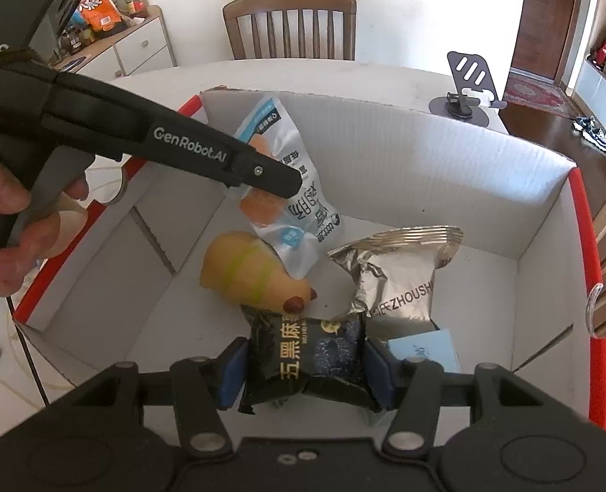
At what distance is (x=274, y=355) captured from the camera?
123mm

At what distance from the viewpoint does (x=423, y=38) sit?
37.22 inches

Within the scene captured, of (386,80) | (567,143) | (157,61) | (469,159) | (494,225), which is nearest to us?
(469,159)

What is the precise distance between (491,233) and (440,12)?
3.407ft

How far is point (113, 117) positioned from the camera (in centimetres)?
8.7

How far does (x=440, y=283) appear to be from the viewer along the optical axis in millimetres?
238

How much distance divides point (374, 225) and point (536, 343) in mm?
160

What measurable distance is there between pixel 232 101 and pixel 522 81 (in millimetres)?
2809

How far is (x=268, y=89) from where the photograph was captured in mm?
449

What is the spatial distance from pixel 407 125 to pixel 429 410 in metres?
0.181

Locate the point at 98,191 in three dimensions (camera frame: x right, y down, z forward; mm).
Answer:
(-251, -71, 355)

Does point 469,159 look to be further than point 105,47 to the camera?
No

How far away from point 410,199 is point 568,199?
119 mm

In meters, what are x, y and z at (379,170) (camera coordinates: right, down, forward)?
(0.055, -0.055, 0.236)

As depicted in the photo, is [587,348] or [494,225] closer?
[587,348]

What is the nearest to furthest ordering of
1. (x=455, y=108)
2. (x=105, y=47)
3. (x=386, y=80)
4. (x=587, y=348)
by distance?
(x=587, y=348)
(x=455, y=108)
(x=386, y=80)
(x=105, y=47)

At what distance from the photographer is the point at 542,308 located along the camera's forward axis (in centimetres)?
16.9

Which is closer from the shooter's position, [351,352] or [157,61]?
[351,352]

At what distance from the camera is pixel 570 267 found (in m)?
0.142

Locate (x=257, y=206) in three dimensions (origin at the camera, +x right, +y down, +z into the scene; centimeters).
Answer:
(-2.5, -2.3, 18.7)

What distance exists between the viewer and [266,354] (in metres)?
0.123

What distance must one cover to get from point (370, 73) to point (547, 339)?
1.467 feet

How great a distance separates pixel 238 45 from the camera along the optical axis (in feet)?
3.430
